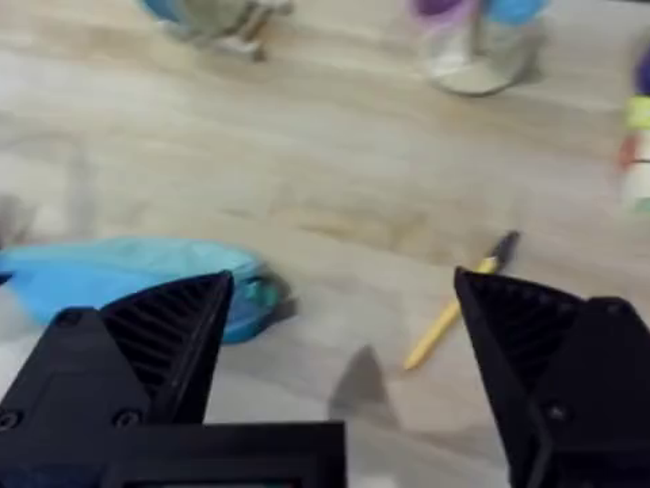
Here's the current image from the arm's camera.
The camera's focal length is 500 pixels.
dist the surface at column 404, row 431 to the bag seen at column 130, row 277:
237 mm
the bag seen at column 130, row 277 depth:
376 mm
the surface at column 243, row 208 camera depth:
468 mm
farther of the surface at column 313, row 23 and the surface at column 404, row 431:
the surface at column 313, row 23
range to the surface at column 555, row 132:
440 mm
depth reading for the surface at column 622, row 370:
116 mm
